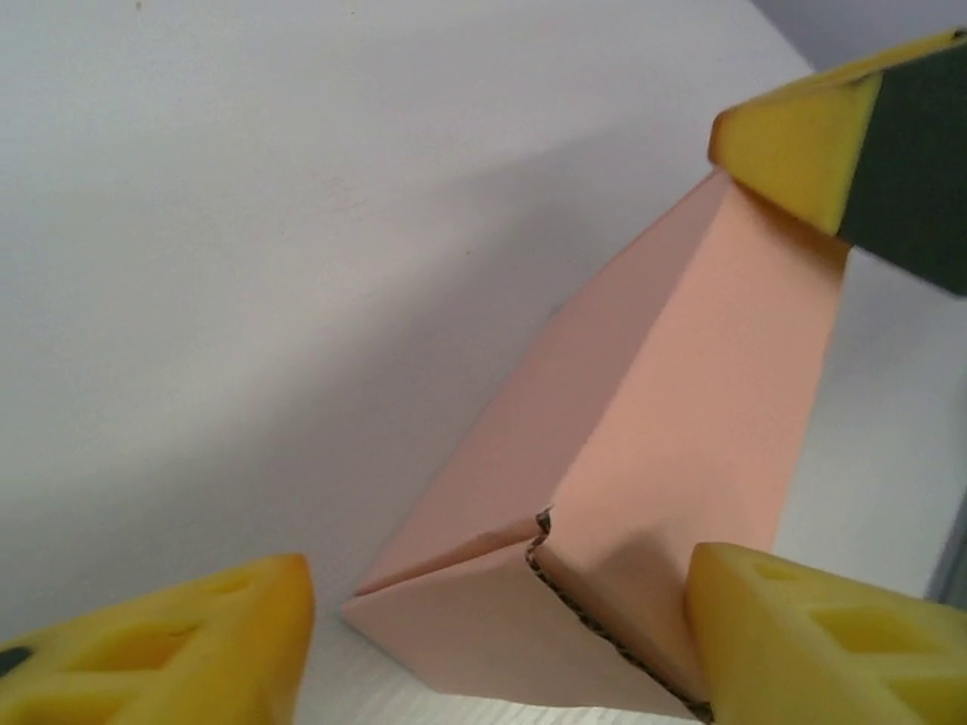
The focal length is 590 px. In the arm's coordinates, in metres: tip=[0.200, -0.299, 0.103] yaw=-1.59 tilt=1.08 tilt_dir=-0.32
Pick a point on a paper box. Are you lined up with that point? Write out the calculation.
Paper box: pixel (650, 455)
Spot straight below the gripper: (491, 582)
Gap right in the picture ≈ 0.023 m
Gap up in the picture ≈ 0.020 m
Picture right, in the arm's axes = (cos(yaw), sin(yaw)) = (cos(-1.59), sin(-1.59)) = (-0.019, -1.000)
Picture up, in the arm's axes = (-sin(yaw), cos(yaw)) = (1.000, -0.019)
Move = gap right × picture right + gap up × picture up = 0.023 × (-0.019, -1.000) + 0.020 × (1.000, -0.019) = (0.020, -0.023) m
New position = tip + move = (0.200, -0.299) + (0.020, -0.023) = (0.220, -0.322) m
Length of the move = √(0.020² + (-0.023)²) = 0.030 m
Lined up (within 0.02 m)? 0.030 ≥ 0.02, so no
